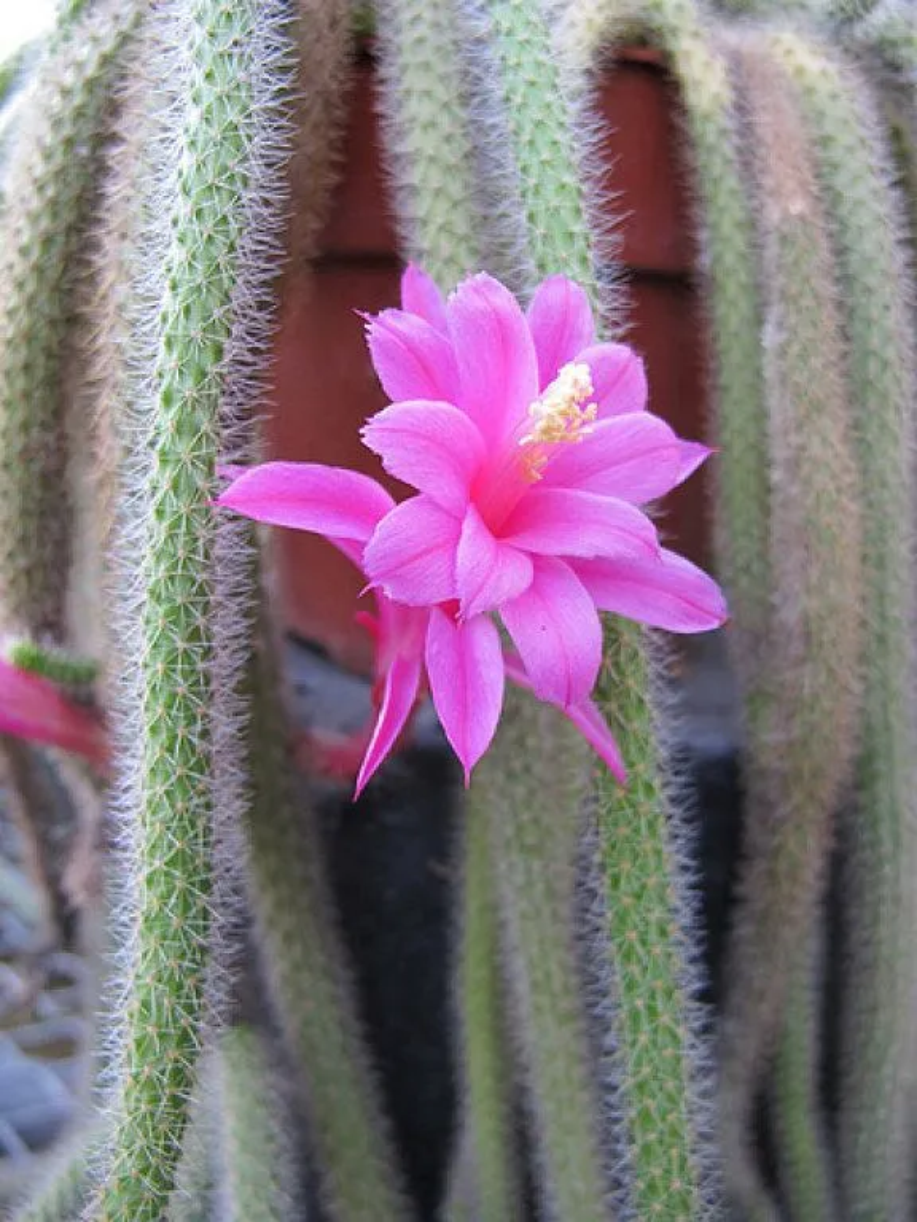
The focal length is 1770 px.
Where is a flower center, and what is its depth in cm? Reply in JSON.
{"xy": [559, 416], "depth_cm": 22.6}
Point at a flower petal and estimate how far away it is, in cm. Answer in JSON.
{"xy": [309, 498], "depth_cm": 22.5}
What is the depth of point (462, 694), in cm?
22.5
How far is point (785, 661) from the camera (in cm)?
30.3
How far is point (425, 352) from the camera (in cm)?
22.9
